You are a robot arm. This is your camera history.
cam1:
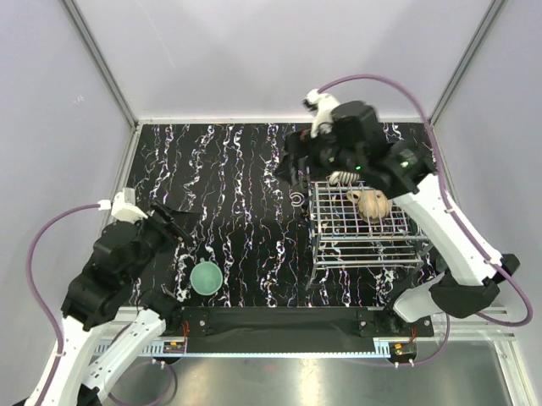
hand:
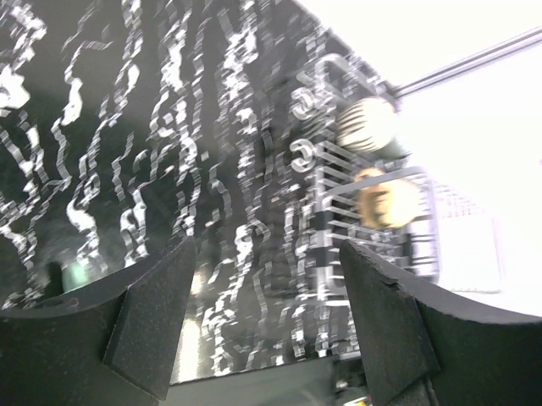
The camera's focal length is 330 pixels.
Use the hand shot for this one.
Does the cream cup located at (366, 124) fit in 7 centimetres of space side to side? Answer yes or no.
No

